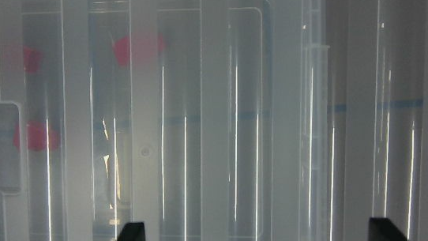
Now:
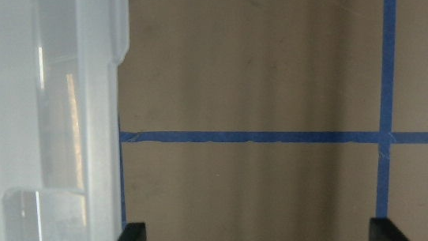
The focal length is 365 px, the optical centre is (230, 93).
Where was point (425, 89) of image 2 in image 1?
out of view
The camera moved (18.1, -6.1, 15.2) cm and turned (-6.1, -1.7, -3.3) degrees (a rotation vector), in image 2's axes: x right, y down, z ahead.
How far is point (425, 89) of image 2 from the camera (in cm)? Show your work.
Same point in image 1: out of view, so can't triangulate
Estimated depth ≈ 30.4 cm
